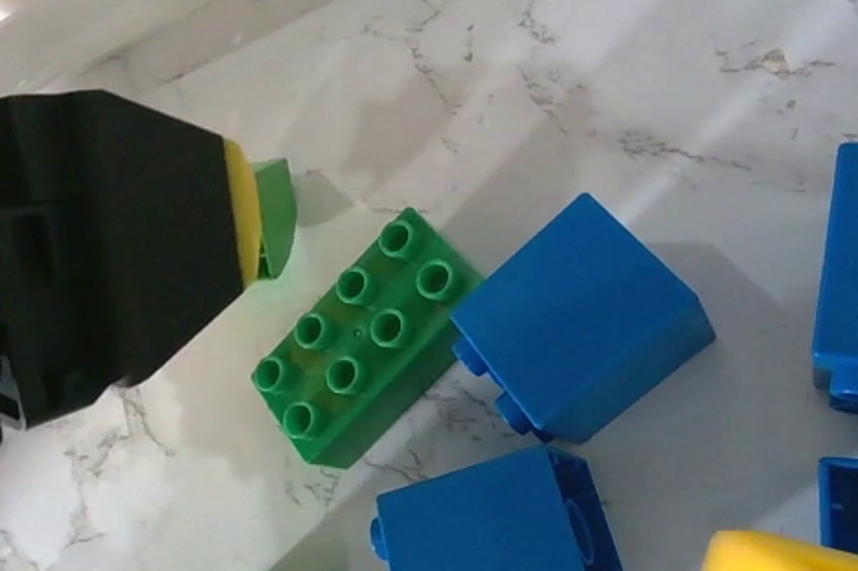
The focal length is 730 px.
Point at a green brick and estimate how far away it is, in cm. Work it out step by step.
Location: (364, 355)
Endpoints: (287, 434), (457, 254)
Apparent size = √((457 − 287)² + (434 − 254)²) = 248 px
True size ≈ 6.0 cm
Distance from the camera = focal length × true size / apparent size = 730 × 6.0 / 248 = 17.7 cm
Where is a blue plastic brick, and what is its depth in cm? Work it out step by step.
Location: (581, 325)
Endpoints: (496, 403), (657, 258)
Apparent size = √((657 − 496)² + (403 − 258)²) = 217 px
True size ≈ 4.2 cm
Distance from the camera = focal length × true size / apparent size = 730 × 4.2 / 217 = 14.1 cm
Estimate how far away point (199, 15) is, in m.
0.289
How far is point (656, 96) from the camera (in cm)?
17.8
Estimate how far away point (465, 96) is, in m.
0.209
